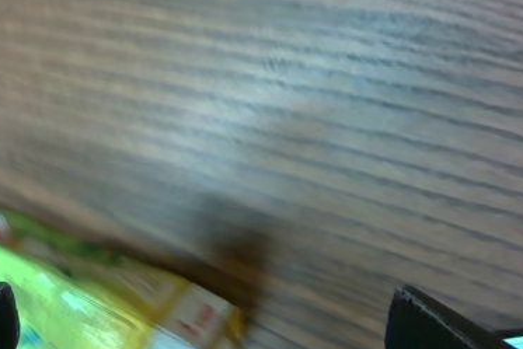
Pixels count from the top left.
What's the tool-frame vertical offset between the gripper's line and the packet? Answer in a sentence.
Aligning the fingers with the packet, as seen in the wrist camera, takes a vertical move of 50 millimeters down.

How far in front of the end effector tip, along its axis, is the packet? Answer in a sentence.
The fingertips would come level with the packet after a forward move of 40 millimeters.

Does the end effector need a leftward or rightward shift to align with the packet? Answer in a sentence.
Relative to the end effector, the packet falls on the left.

